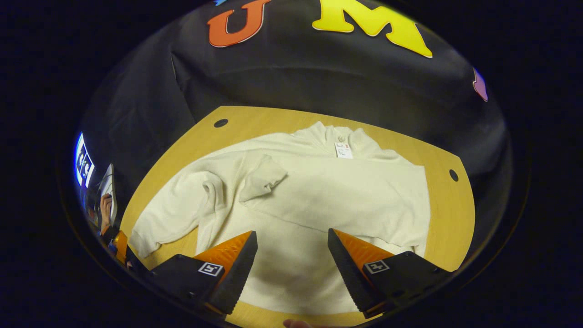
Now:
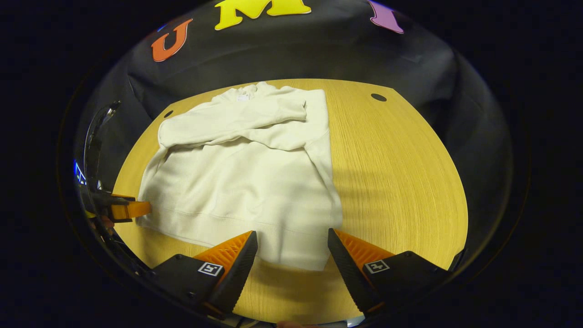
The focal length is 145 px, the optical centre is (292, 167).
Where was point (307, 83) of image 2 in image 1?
[400, 141]
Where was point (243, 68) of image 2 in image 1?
[335, 96]
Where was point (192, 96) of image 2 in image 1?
[253, 107]
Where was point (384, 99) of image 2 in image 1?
[457, 178]
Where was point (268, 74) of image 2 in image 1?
[357, 114]
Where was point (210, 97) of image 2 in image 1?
[286, 123]
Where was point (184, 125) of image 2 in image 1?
[267, 176]
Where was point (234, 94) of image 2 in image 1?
[326, 136]
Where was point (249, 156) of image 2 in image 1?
hidden
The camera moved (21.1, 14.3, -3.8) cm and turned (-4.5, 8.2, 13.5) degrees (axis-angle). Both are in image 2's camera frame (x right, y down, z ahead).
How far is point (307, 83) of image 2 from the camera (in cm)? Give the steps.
In image 1: (400, 141)
Lens distortion: too large to triangulate
Depth ≈ 44.7 cm
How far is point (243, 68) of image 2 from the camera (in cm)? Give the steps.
In image 1: (335, 96)
Lens distortion: too large to triangulate
Depth ≈ 43.5 cm
